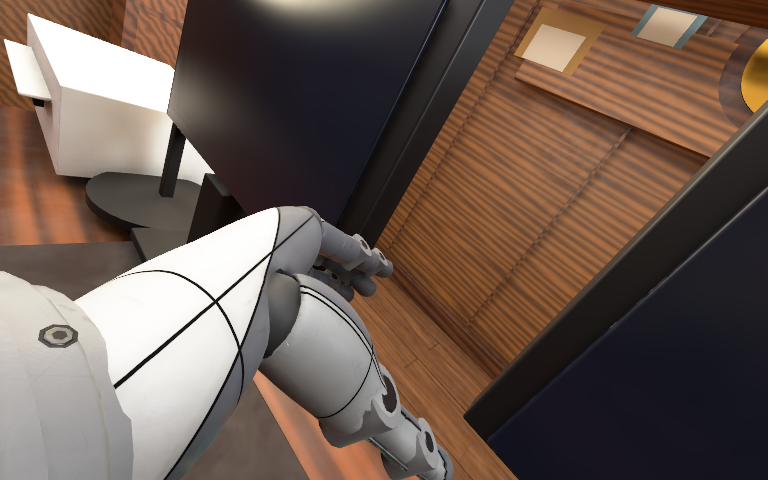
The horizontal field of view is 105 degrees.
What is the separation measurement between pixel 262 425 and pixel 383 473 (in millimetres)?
142

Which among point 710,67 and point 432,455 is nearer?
point 432,455

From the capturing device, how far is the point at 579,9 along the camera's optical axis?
150.4 centimetres

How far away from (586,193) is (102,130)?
1.909 m

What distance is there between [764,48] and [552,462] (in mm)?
1907

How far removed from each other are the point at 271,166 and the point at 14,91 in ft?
6.460

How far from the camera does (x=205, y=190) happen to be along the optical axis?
336 millimetres

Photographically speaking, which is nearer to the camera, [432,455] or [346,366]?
[346,366]

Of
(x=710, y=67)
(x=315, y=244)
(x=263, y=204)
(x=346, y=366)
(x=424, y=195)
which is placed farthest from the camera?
(x=424, y=195)

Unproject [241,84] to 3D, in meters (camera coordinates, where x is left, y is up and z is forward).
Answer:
(0.140, 0.153, 0.292)

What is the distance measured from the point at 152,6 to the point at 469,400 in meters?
2.247

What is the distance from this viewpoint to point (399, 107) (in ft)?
0.628

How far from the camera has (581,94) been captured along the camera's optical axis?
1515mm

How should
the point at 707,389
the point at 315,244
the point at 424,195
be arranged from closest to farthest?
the point at 315,244 → the point at 707,389 → the point at 424,195

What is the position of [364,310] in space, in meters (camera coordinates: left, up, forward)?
(0.121, -0.437, 1.835)

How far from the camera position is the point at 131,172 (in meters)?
0.484

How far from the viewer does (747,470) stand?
0.435 ft

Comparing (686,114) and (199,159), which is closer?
(199,159)

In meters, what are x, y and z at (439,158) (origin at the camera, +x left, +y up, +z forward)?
(-0.393, 0.578, 2.099)

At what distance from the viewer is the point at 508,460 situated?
0.638ft

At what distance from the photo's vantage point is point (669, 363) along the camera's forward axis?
0.480ft

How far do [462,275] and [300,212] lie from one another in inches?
79.23

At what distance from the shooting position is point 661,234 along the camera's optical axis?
150 millimetres
